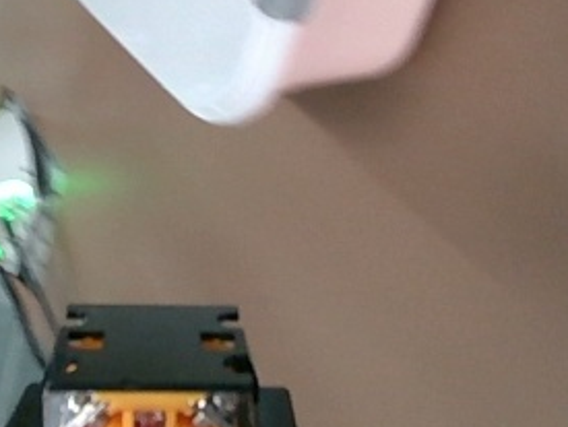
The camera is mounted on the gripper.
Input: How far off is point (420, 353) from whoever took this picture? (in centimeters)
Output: ~55.8 cm
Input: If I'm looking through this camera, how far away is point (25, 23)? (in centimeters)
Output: ~99.6 cm
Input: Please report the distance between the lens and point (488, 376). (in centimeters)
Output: ~51.7 cm
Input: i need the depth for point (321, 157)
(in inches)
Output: ~24.0 in
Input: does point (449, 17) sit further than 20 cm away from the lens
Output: yes
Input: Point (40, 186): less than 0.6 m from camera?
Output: no
